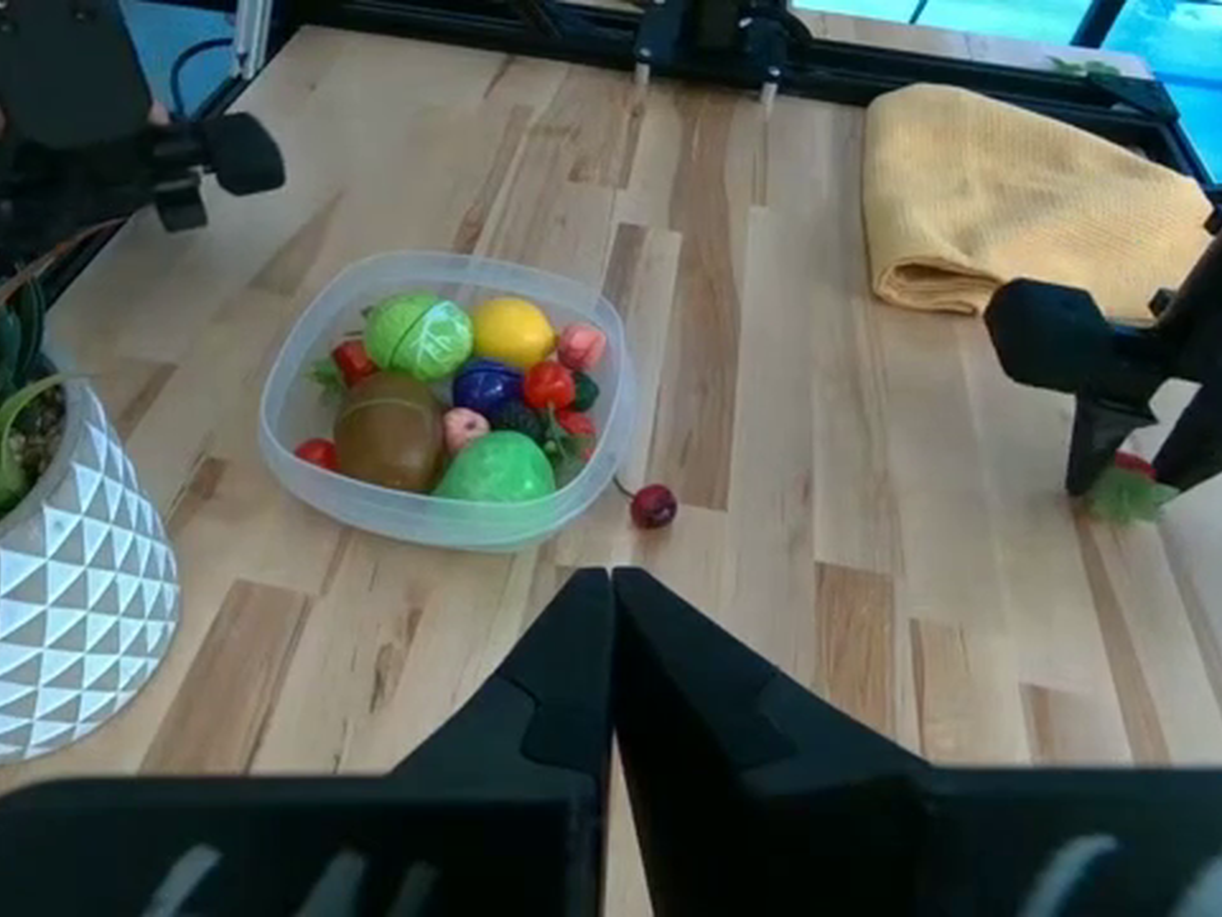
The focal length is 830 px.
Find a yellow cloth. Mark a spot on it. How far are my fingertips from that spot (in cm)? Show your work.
Where the fingertips would meet: pixel (620, 601), depth ≈ 10.9 cm
Yellow cloth: pixel (1009, 199), depth ≈ 54.2 cm
Forward = object depth - fingertip depth = 54.2 - 10.9 = 43.3 cm
Right of the fingertips ≈ 29.9 cm
Down from the fingertips ≈ -19.1 cm
Total distance = √(forward² + right² + down²) = √(43.3² + 29.9² + (-19.1)²) = 56.0 cm
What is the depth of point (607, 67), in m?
0.698
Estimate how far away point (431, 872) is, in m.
0.036
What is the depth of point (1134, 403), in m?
0.374
